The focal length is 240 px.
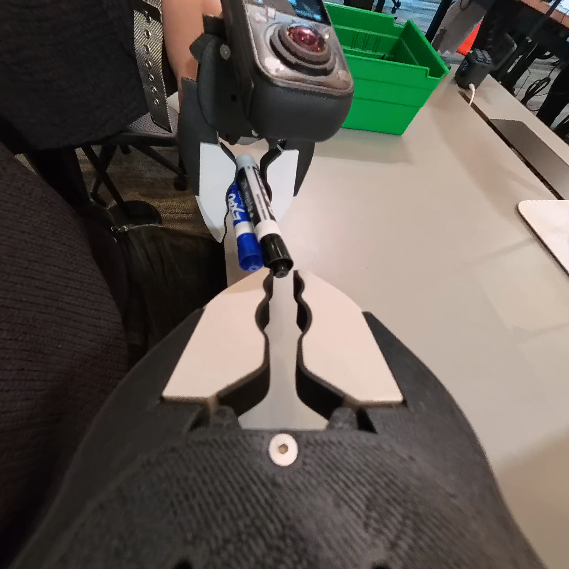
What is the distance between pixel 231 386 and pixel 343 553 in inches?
1.59

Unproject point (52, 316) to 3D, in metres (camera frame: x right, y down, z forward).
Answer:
(-0.168, 0.023, 0.173)

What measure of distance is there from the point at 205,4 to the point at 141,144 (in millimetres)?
184

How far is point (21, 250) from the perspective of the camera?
0.533ft

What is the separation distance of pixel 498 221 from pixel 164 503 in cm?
50.2

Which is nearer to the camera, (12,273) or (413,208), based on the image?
(12,273)

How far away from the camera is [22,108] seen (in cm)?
20.9

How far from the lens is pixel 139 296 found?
0.281 m

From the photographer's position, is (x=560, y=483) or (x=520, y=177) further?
(x=520, y=177)

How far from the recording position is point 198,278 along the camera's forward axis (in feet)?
1.062

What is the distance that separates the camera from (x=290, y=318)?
0.248m

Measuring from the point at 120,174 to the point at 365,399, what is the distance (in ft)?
5.093

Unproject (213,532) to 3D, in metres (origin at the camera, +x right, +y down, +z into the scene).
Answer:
(-0.012, 0.041, 0.040)

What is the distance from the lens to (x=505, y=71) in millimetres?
1454

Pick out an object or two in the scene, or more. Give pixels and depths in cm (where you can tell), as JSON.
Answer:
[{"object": "green bin", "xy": [385, 80], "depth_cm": 36.2}, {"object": "black marker", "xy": [261, 203], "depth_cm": 17.0}, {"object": "blue marker", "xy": [243, 221], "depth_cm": 17.7}, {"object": "grey table", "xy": [400, 246], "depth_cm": 31.8}, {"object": "cable", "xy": [472, 91]}]

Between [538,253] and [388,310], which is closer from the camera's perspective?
[388,310]

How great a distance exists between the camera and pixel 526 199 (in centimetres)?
41.2

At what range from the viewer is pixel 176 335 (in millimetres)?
83
